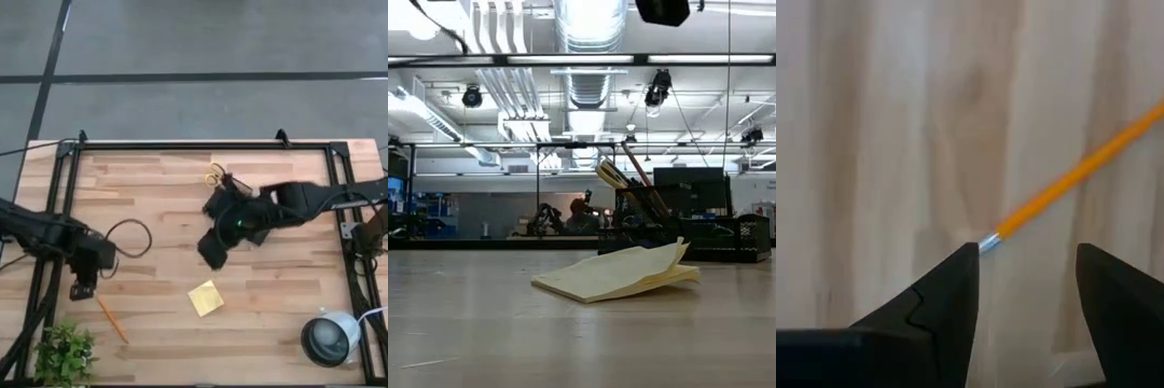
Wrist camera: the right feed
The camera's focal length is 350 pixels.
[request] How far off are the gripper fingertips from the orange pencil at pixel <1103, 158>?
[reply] Roughly 10.1 centimetres.
